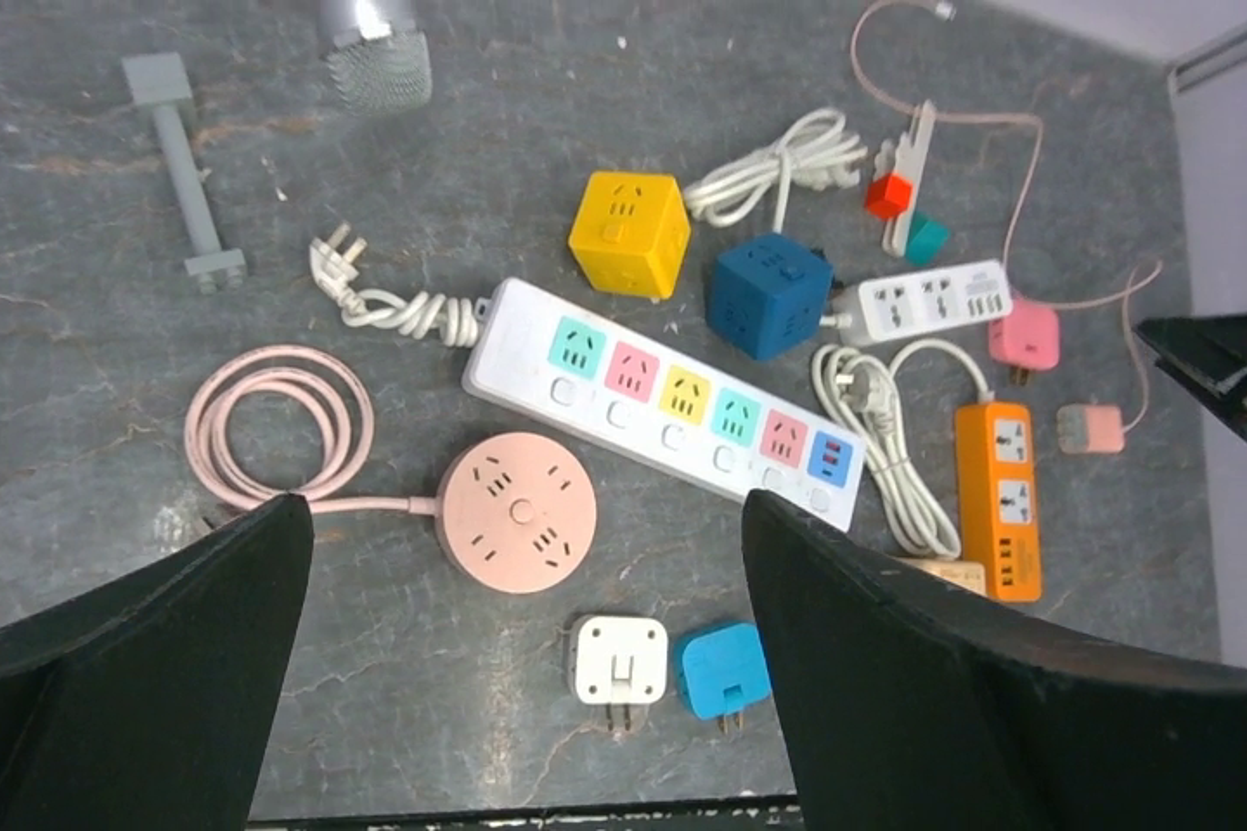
If the image were flipped vertically, which would be further left, the white power strip at pixel (917, 303) or the silver microphone?
The silver microphone.
Using pixel coordinates with the origin at the top-left corner, does the pastel multi-socket strip at pixel (565, 367) have a smaller x value than the white power strip at pixel (917, 303)?
Yes.
Someone sees this photo reflected in a mirror. Which half, right or left, should they look at to find the silver microphone?
Right.
When rendering a z-buffer whose values increase with distance from the camera, which has the smaller value, the blue cube plug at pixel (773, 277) or the silver microphone?
The silver microphone.
To make the silver microphone as far from the camera as the pastel multi-socket strip at pixel (565, 367), which way would the silver microphone need to move, toward the camera or away from the camera?
Away from the camera.
If this image were projected onto a thin screen and watched from in front of the screen, would the blue cube plug appear to the left or right of the pastel multi-socket strip at pixel (565, 367)?
Right.
